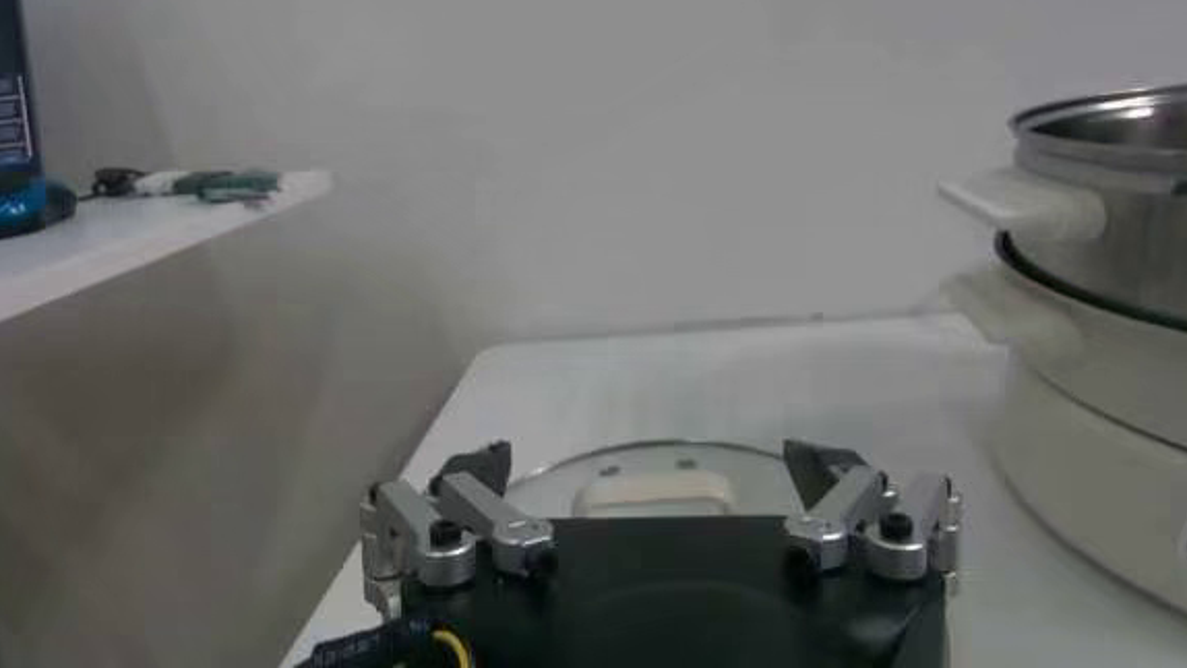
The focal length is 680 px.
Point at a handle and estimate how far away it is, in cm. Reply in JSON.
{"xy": [1032, 207], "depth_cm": 31.1}
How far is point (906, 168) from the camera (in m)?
0.643
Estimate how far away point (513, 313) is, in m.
0.731
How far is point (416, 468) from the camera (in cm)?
51.9
